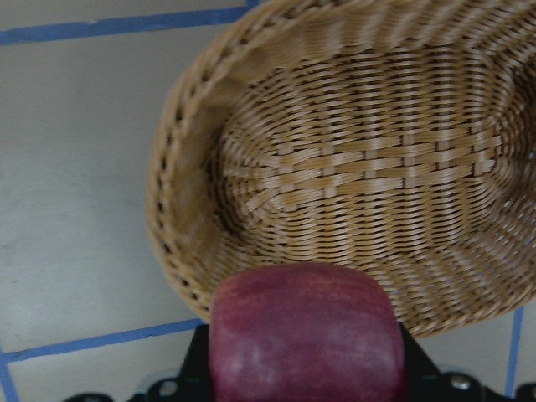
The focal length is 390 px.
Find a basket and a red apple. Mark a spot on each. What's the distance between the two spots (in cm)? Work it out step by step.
Basket: pixel (356, 134), depth ≈ 29.1 cm
Red apple: pixel (307, 331), depth ≈ 12.3 cm
Gap across the image ≈ 10.5 cm
Depth gap = 29.1 - 12.3 = 16.8 cm
Total distance = √(gap across the image² + depth gap²) = √(10.5² + 16.8²) = 19.8 cm
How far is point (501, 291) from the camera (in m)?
0.31
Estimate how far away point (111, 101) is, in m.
0.27
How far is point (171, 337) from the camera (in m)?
0.33
